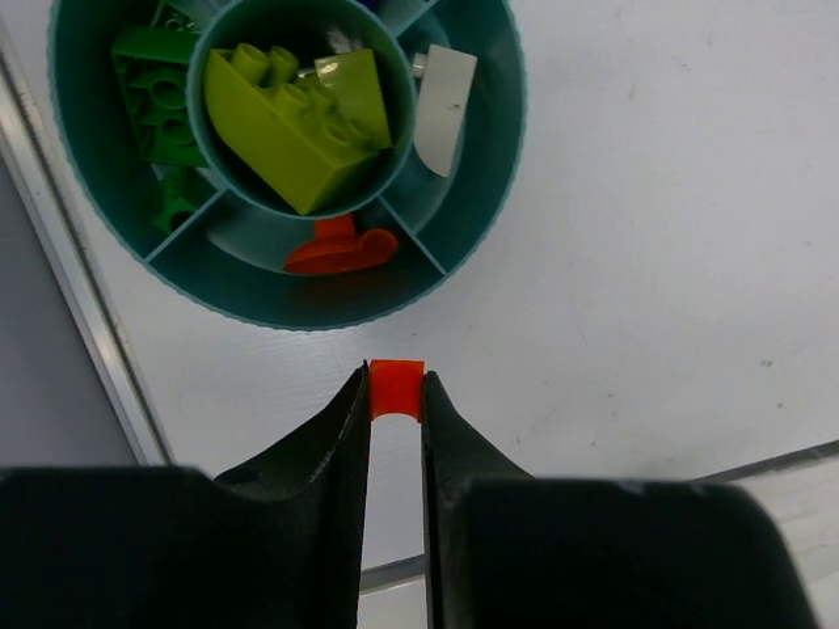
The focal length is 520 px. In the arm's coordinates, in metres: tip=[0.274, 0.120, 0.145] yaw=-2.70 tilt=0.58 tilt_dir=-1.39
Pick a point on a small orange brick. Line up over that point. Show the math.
Small orange brick: pixel (396, 393)
Going straight down, the gripper lands at: (397, 378)
Error right in the picture ~ -0.001 m
Error up in the picture ~ -0.003 m
Picture right, in the arm's axes = (cos(yaw), sin(yaw)) = (cos(-2.70), sin(-2.70)) = (-0.904, -0.427)
Picture up, in the arm's axes = (-sin(yaw), cos(yaw)) = (0.427, -0.904)
Move = error right * picture right + error up * picture up = -0.001 * (-0.904, -0.427) + (-0.003) * (0.427, -0.904) = (0.000, 0.003) m
Goal = tip + move = (0.274, 0.120) + (0.000, 0.003) = (0.274, 0.123) m
Distance to move = sqrt(0.000**2 + 0.003**2) = 0.003 m
Lined up already (within 0.02 m)? 0.003 < 0.02, so yes
